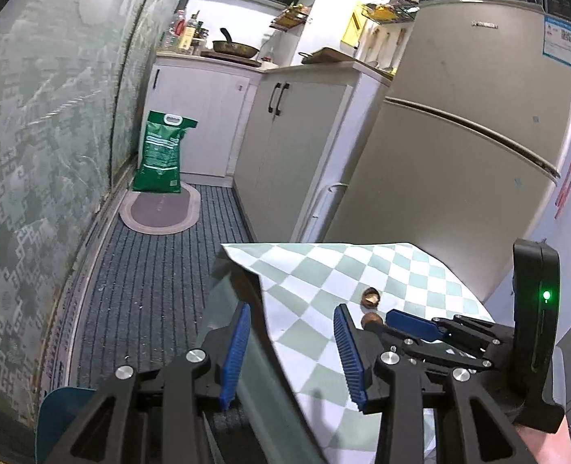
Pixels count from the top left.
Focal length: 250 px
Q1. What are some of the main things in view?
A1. Fridge, table, cabinets, frying pan, green bag, gripper

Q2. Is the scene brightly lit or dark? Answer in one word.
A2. Bright

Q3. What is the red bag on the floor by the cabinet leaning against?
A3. The bag is green, and it's against a white cabinet.

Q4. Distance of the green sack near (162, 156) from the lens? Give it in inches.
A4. ~44.2 inches.

